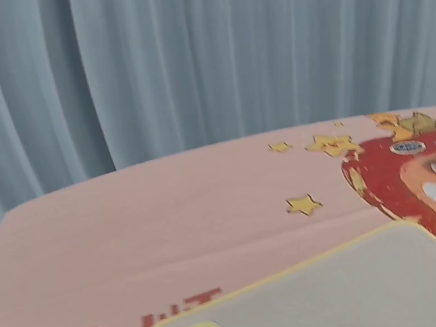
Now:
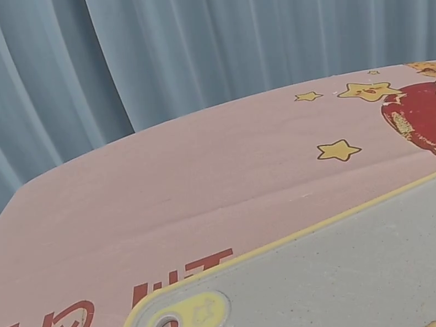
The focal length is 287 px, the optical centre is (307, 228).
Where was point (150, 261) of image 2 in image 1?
[151, 295]
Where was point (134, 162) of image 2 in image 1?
[125, 201]
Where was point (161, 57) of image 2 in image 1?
[141, 87]
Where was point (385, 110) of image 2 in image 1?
[345, 166]
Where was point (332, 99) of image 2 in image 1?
[300, 152]
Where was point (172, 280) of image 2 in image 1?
[174, 312]
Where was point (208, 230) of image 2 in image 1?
[200, 271]
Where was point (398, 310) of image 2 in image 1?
out of view
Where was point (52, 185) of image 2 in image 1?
[44, 214]
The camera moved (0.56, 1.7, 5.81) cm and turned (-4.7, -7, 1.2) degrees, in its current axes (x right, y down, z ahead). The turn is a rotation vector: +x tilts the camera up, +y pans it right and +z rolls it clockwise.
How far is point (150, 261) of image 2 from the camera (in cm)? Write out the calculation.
Same point in image 1: (151, 295)
Lens distortion: too large to triangulate
Depth by eye ~ 17.2 cm
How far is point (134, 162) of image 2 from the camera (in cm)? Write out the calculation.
Same point in image 1: (125, 201)
Lens distortion: too large to triangulate
Depth by eye ~ 29.3 cm
